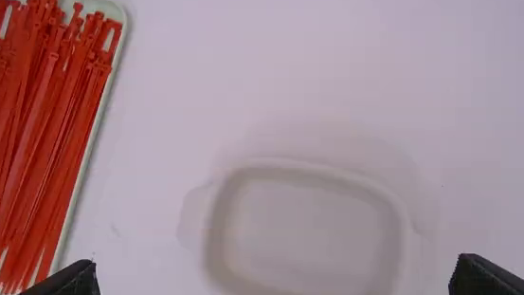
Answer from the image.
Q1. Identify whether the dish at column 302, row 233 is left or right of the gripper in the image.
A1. right

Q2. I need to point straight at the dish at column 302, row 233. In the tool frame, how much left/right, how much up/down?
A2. right by 0.027 metres / down by 0.179 metres

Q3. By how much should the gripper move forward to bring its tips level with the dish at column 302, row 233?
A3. 0.232 metres

